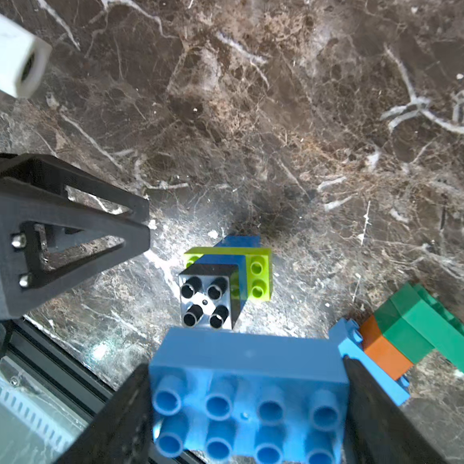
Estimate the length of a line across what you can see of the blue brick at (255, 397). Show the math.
Real size ≈ 6.0 cm
Edge pixels: (152, 390), (346, 405)
Size in pixels = sqrt((346 - 152)^2 + (405 - 390)^2) = 195 px
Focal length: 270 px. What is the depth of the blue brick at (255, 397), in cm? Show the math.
Depth = focal length * real size / size in pixels = 270 * 6.0 / 195 = 8.3 cm
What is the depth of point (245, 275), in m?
0.186
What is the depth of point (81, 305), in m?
0.302
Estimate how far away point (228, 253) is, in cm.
19.0
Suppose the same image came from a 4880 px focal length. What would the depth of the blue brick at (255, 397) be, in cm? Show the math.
Depth = focal length * real size / size in pixels = 4880 * 6.0 / 195 = 150.2 cm
